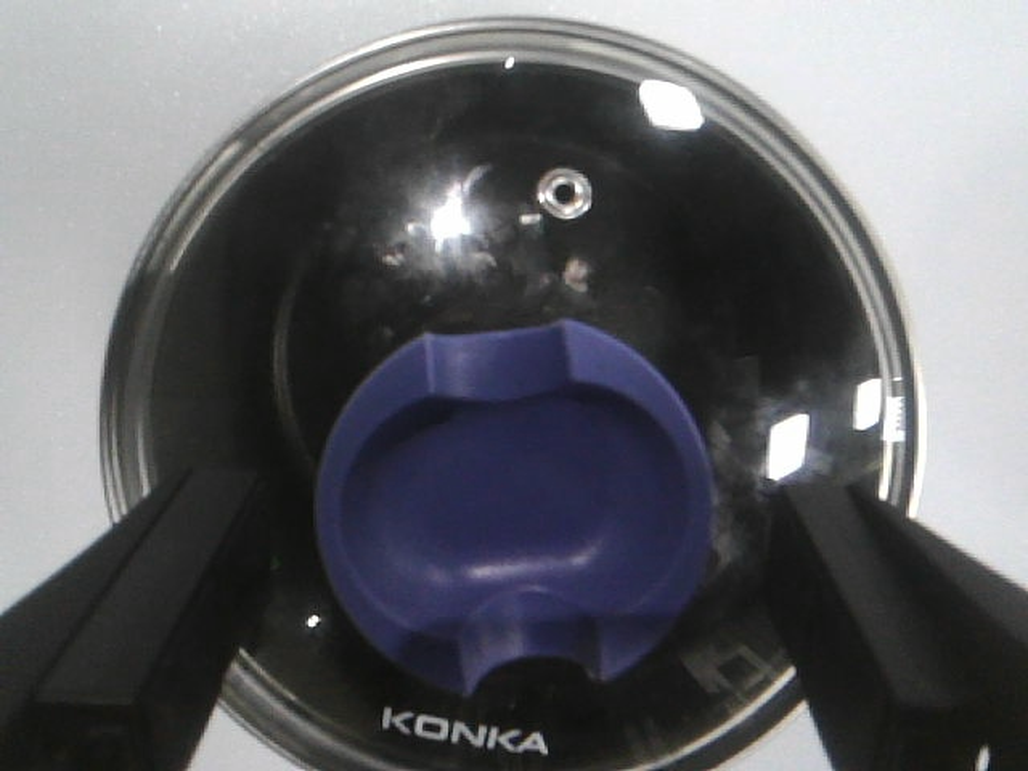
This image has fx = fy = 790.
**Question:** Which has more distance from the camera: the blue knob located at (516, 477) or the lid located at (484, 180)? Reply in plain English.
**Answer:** Given the lid located at (484, 180) and the blue knob located at (516, 477), the farther one from the lens is the lid.

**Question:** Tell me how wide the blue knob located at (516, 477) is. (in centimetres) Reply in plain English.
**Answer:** The blue knob located at (516, 477) has a width of 5.9 cm.

